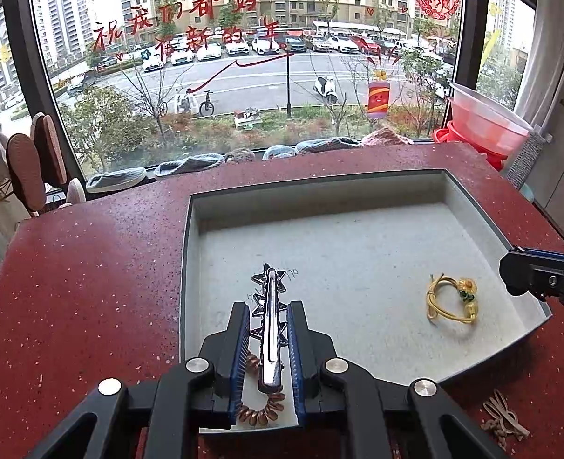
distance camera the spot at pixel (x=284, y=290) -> 22 centimeters.
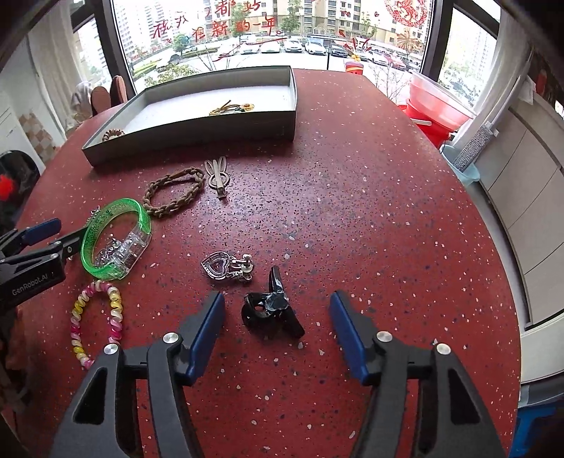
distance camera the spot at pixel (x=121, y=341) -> 11 centimeters.
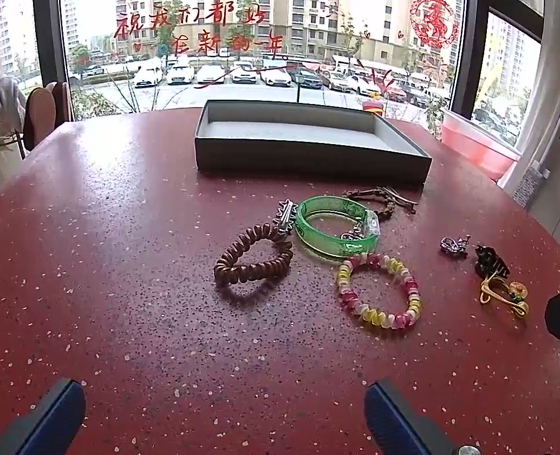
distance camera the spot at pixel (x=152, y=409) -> 14 centimeters.
